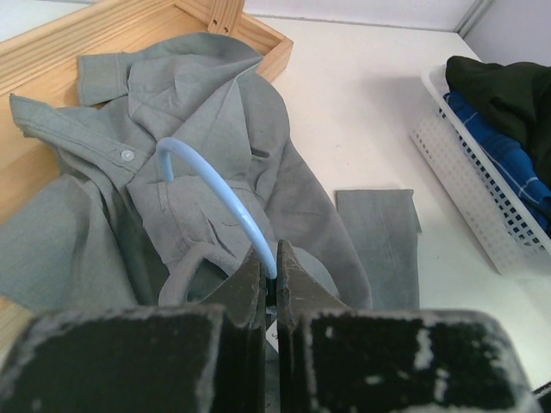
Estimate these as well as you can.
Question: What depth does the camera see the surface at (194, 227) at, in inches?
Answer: The surface at (194, 227) sits about 11.0 in away.

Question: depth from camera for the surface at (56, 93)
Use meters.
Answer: 0.411 m from the camera.

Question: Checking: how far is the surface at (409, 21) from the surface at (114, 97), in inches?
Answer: ~28.4 in

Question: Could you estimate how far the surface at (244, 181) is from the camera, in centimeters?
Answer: 36.9 cm, roughly.

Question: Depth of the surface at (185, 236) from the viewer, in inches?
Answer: It's roughly 10.8 in from the lens.

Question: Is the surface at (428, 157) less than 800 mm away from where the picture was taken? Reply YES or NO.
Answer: YES.

